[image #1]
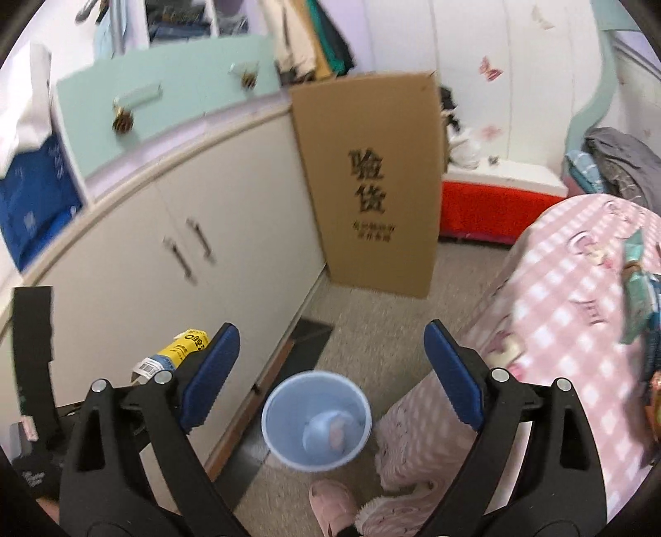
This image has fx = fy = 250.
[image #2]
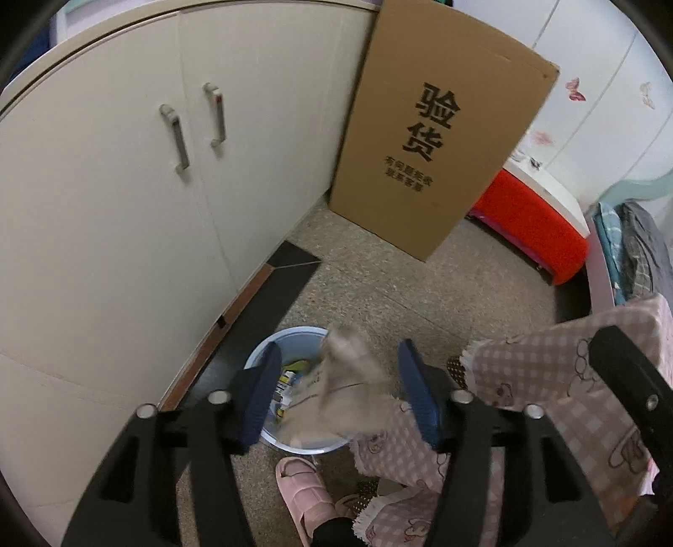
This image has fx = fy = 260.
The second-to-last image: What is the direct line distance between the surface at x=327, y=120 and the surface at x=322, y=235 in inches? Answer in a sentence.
The estimated distance from the surface at x=322, y=235 to the surface at x=327, y=120 is 18.0 inches.
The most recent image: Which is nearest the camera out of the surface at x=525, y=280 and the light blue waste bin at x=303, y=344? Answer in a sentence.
Measured from the camera, the closer of the surface at x=525, y=280 and the light blue waste bin at x=303, y=344 is the light blue waste bin at x=303, y=344.
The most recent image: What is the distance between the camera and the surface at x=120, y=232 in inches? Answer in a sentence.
The estimated depth of the surface at x=120, y=232 from the camera is 9.3 inches.
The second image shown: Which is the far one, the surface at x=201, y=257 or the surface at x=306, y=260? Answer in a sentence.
Comparing the surface at x=201, y=257 with the surface at x=306, y=260, the object at greater depth is the surface at x=306, y=260.
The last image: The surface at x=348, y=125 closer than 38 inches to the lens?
yes
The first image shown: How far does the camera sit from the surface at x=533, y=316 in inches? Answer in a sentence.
The surface at x=533, y=316 is at a depth of 4.3 inches.
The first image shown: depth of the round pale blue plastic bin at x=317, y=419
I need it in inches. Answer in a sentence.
The distance from the camera to the round pale blue plastic bin at x=317, y=419 comes out to 25.6 inches.
